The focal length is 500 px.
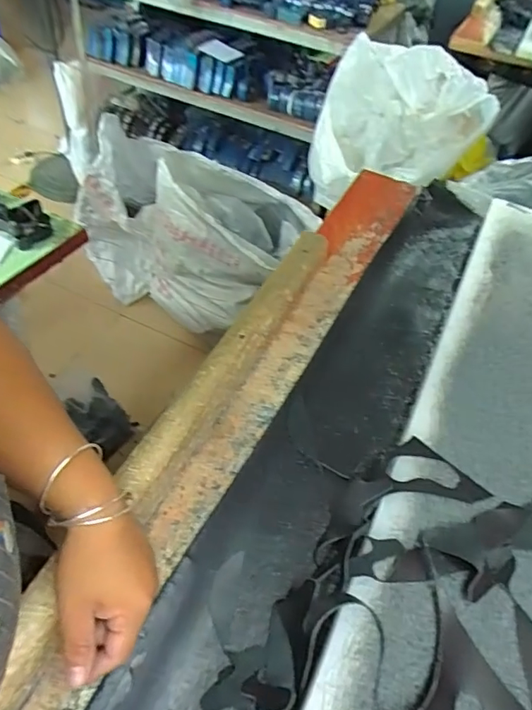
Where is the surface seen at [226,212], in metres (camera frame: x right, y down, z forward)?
(-0.132, -0.472, 1.675)

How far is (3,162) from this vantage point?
6.940 ft

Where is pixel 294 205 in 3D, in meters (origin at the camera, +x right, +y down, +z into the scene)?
(0.101, -0.526, 1.779)

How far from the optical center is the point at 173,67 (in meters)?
1.53

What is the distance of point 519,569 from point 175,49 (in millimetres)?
1601

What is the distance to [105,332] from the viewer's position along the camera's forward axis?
1932mm

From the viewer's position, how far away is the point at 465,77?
139.5 cm

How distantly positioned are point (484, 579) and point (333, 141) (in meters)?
1.19

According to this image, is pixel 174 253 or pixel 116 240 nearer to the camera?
pixel 174 253

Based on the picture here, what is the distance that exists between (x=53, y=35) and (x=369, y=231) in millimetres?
1598

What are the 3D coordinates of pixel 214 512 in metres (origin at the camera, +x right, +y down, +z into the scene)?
(-0.050, 0.153, 0.490)

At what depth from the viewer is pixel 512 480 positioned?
1.720ft

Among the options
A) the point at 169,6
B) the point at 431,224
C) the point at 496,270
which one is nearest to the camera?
the point at 496,270

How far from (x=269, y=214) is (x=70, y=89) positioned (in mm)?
851

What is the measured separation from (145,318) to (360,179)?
1.19m

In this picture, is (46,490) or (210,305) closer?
(46,490)

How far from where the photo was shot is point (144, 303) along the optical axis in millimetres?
1915

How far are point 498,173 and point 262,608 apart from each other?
106.8 centimetres

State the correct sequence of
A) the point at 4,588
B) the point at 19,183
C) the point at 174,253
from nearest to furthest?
1. the point at 4,588
2. the point at 174,253
3. the point at 19,183

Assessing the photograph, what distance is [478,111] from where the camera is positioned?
1.40m

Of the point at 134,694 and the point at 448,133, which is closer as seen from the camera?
the point at 134,694

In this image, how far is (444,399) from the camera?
0.59m

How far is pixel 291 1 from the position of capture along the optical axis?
1322 millimetres
